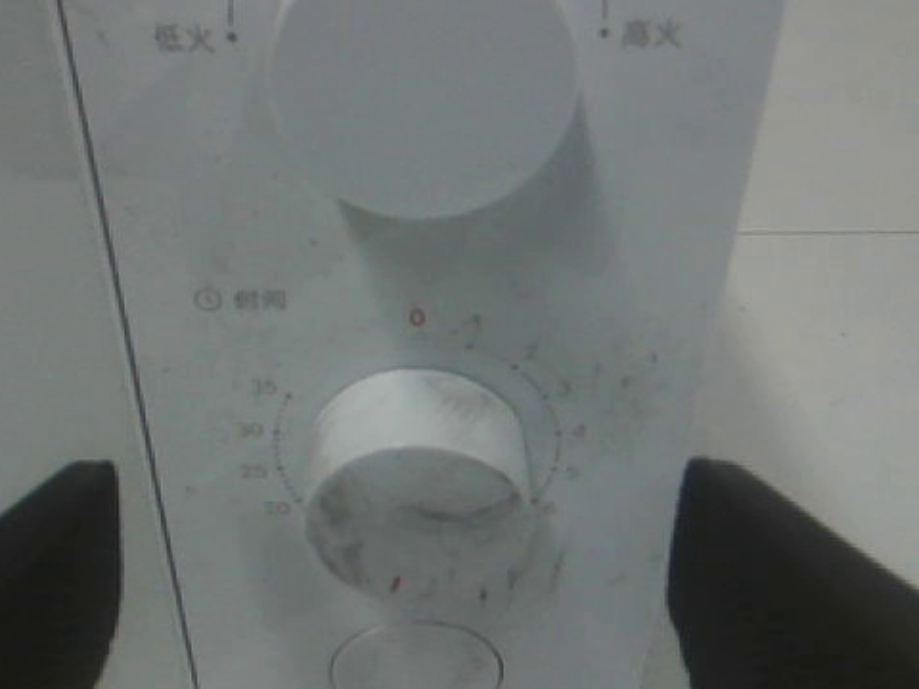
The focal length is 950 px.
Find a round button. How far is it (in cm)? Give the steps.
Location: (418, 672)
Edges: (330, 675), (500, 675)
Span in pixels = 500 − 330 = 170 px
Real span ≈ 3.6 cm
Depth = focal length × real span / span in pixels = 950 × 3.6 / 170 = 20.1 cm
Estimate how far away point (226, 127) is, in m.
0.13
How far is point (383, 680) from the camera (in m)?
0.20
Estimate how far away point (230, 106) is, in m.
0.13
